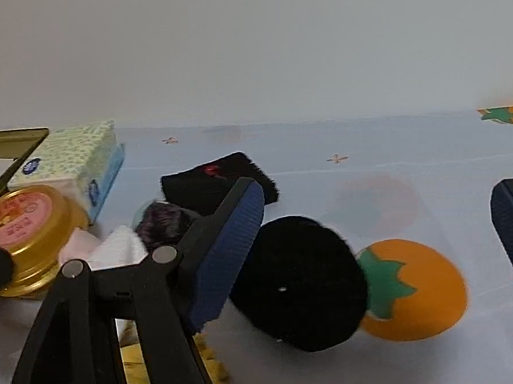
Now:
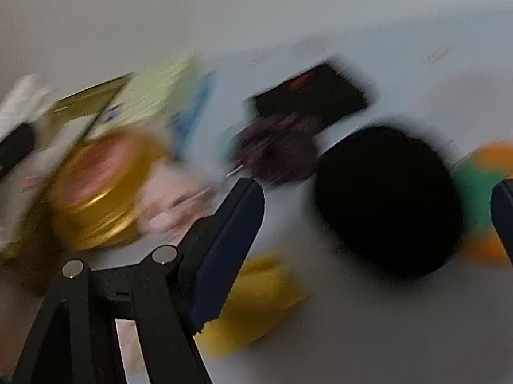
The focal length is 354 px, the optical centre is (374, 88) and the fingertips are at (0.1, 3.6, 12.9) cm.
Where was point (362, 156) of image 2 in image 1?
[278, 242]
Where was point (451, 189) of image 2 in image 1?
[360, 272]
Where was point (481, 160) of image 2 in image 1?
[378, 254]
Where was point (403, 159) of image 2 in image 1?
[318, 244]
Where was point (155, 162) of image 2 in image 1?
[74, 225]
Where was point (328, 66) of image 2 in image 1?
[242, 154]
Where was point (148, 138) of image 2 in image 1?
[70, 200]
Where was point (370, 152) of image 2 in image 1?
[285, 238]
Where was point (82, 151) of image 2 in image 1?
[2, 198]
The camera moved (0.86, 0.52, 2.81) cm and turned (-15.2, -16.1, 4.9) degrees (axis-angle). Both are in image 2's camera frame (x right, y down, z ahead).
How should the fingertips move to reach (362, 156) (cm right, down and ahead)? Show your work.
Same point in image 1: (278, 242)
Lens distortion: too large to triangulate
Depth by eye ~ 16.2 cm
Right of the camera = (x - centre x) * depth / focal length = (362 - 374) * 16.2 / 354 = -0.5 cm
Down from the camera = (y - centre y) * depth / focal length = (156 - 88) * 16.2 / 354 = 3.1 cm
From the fingertips = (right, down, depth) - fingertips = (-0.5, 3.1, 16.2) - (0.1, 3.6, 12.9) = (-0.6, -0.5, 3.3) cm
Between the fingers? no
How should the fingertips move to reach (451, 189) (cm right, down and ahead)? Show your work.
Same point in image 1: (360, 272)
Lens distortion: too large to triangulate
Depth by eye ~ 14.6 cm
Right of the camera ~ 3.3 cm
Down from the camera ~ 4.3 cm
From the fingertips = (right, down, depth) - fingertips = (3.3, 4.3, 14.6) - (0.1, 3.6, 12.9) = (3.2, 0.7, 1.7) cm
Between the fingers? maybe
